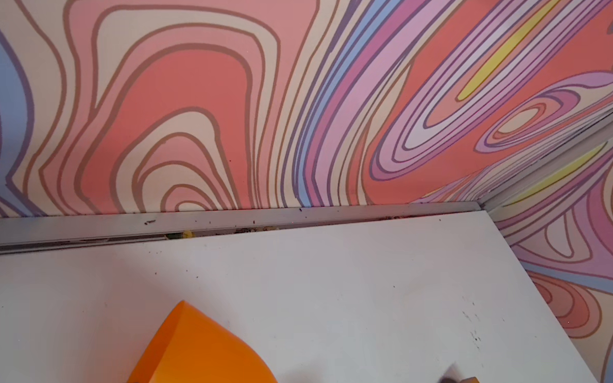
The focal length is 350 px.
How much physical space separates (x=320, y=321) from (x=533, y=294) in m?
0.54

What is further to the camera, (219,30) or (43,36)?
(219,30)

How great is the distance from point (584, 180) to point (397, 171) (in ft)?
1.52

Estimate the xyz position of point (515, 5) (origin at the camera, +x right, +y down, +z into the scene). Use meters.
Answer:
(0.187, -0.156, 0.336)

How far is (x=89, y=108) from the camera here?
0.21 meters

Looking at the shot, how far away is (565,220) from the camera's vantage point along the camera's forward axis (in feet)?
2.44

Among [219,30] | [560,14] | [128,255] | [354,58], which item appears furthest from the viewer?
[560,14]

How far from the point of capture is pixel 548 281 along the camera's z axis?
2.487 ft

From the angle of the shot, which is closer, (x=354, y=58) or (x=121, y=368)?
(x=121, y=368)

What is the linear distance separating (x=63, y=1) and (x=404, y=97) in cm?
30.0

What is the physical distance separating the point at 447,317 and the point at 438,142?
225mm

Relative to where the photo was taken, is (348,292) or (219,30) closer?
(219,30)

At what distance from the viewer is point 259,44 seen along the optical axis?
23.6 centimetres

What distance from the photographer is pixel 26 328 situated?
201 mm

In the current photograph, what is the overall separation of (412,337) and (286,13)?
358mm

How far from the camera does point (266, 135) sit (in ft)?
1.03

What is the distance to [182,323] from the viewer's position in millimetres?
184

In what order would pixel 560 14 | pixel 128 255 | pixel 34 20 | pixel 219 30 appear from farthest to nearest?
1. pixel 560 14
2. pixel 128 255
3. pixel 219 30
4. pixel 34 20

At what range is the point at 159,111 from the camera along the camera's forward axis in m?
0.24

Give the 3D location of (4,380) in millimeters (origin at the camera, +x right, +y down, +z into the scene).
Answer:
(-176, 103, 182)

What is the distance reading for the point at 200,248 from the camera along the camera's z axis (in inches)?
12.18

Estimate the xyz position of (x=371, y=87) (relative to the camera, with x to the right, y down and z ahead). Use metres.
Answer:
(0.059, -0.090, 0.331)

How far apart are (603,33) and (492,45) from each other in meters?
0.19
